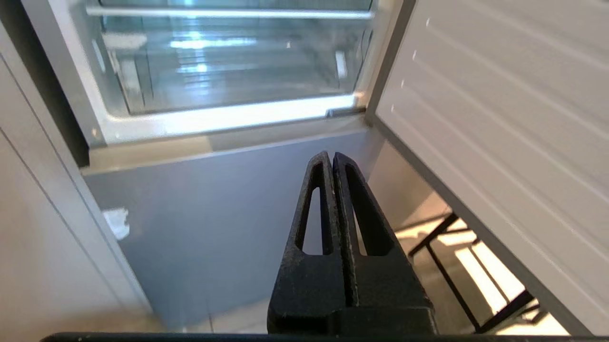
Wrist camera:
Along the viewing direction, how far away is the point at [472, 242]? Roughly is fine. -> 5 feet
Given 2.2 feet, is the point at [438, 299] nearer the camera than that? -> no
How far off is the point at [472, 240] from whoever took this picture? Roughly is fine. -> 5 feet
